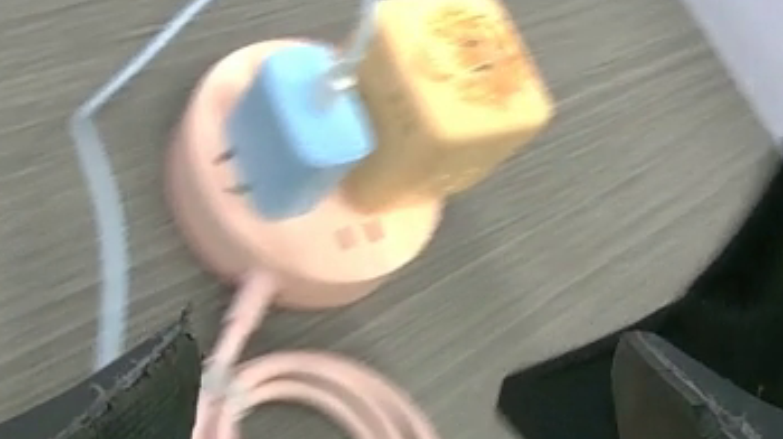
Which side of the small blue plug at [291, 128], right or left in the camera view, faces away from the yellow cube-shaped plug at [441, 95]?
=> Left
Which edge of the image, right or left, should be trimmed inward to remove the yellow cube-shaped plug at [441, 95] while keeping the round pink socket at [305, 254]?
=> Right
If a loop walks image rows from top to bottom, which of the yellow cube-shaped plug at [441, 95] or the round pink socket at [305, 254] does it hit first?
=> The yellow cube-shaped plug
